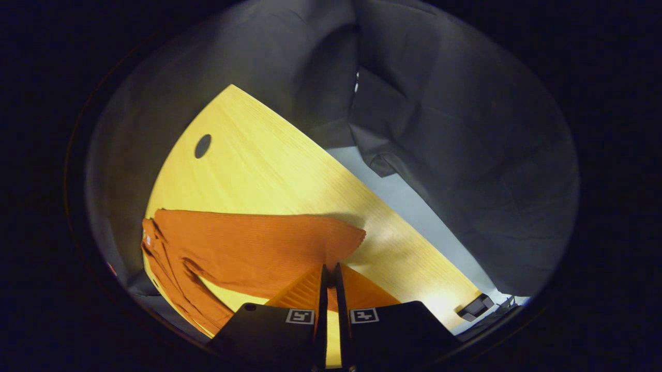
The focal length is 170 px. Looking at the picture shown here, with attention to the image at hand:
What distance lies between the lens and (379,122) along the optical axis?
0.617 m

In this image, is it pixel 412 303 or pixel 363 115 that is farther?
pixel 363 115

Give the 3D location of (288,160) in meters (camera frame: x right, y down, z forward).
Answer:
(-0.056, -0.044, 0.205)

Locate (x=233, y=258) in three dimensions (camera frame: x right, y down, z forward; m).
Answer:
(-0.141, 0.111, 0.188)

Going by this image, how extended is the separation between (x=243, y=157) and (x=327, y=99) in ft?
1.534

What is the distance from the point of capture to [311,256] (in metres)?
0.171

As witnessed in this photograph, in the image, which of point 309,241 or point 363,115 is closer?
point 309,241

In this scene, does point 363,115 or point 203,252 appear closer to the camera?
point 203,252

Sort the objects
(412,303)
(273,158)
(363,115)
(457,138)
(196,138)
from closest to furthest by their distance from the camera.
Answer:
1. (412,303)
2. (273,158)
3. (196,138)
4. (457,138)
5. (363,115)

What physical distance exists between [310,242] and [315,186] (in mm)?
72

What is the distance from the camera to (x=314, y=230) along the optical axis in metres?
0.178

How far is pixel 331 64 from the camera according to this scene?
36.6 cm

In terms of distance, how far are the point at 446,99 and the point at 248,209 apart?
50.3cm

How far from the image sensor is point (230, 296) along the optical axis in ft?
0.603

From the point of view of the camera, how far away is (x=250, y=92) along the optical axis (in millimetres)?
325

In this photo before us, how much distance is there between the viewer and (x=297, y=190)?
0.640 ft

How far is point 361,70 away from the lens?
1.380 ft

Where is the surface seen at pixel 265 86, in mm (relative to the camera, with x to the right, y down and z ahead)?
(-179, -312, 333)

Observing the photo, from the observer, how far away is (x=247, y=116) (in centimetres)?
24.1

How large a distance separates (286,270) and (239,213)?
110mm

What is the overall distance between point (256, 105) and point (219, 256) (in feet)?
0.979

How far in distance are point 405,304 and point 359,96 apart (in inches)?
28.53

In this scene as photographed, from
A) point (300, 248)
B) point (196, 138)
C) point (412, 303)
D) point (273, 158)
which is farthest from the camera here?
point (196, 138)
